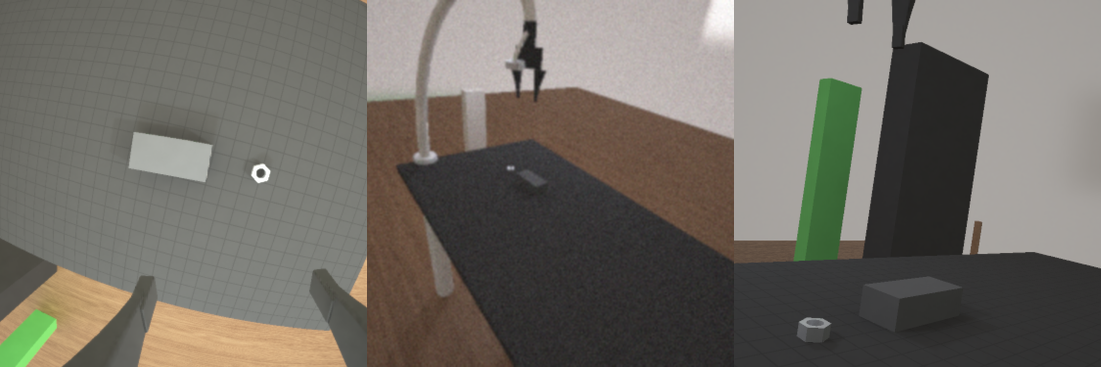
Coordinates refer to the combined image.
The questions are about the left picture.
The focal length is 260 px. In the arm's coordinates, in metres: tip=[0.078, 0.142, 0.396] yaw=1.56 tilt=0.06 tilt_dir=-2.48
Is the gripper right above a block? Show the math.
Block: at (170, 156)
Where the gripper would land: (225, 182)
Error right in the image: about -0.080 m
Error up in the image: about 0.046 m
Image right, in the arm's axes = (cos(yaw), sin(yaw)) = (cos(1.56), sin(1.56)) = (0.011, 1.000)
Image up, in the arm's axes = (-sin(yaw), cos(yaw)) = (-1.000, 0.011)
Move = error right * image right + error up * image up = -0.080 * (0.011, 1.000) + 0.046 * (-1.000, 0.011) = (-0.047, -0.079) m
Target = tip + move = (0.078, 0.142) + (-0.047, -0.079) = (0.031, 0.063) m
Length of the move = sqrt((-0.047)^2 + (-0.079)^2) = 0.092 m
Lined up (within 0.02 m)? 0.092 >= 0.02, so no
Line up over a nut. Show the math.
Nut: at (265, 174)
Where the gripper would land: (225, 182)
Error right in the image: about 0.063 m
Error up in the image: about 0.014 m
Image right, in the arm's axes = (cos(yaw), sin(yaw)) = (cos(1.56), sin(1.56)) = (0.011, 1.000)
Image up, in the arm's axes = (-sin(yaw), cos(yaw)) = (-1.000, 0.011)
Move = error right * image right + error up * image up = 0.063 * (0.011, 1.000) + 0.014 * (-1.000, 0.011) = (-0.013, 0.063) m
Target = tip + move = (0.078, 0.142) + (-0.013, 0.063) = (0.065, 0.205) m
Length of the move = sqrt((-0.013)^2 + 0.063^2) = 0.064 m
Lined up to begin with (within 0.02 m)? 0.064 >= 0.02, so no
